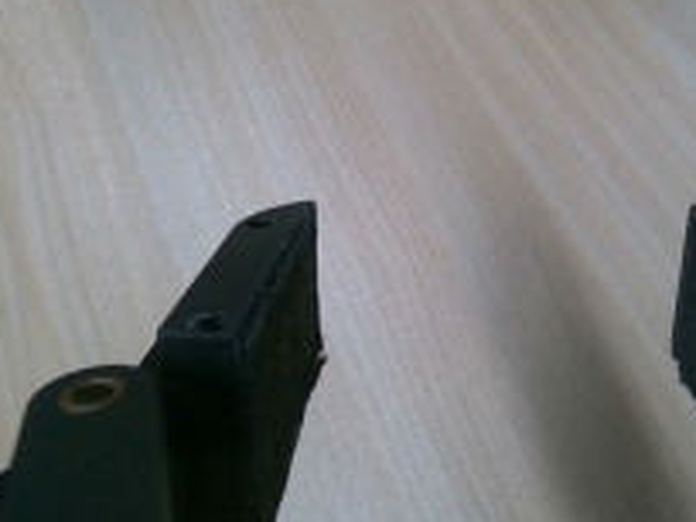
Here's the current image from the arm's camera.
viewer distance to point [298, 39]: 18.0 centimeters
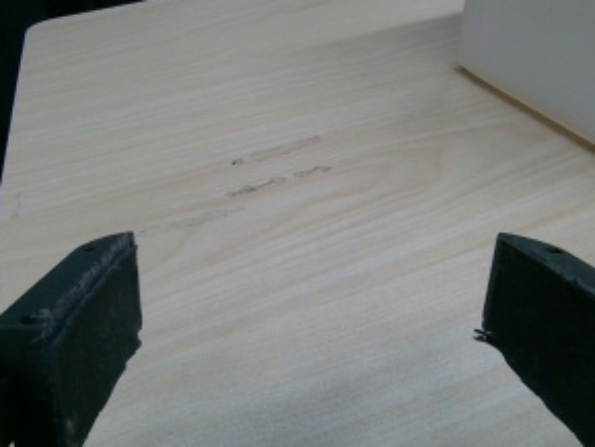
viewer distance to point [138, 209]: 21.8 centimeters
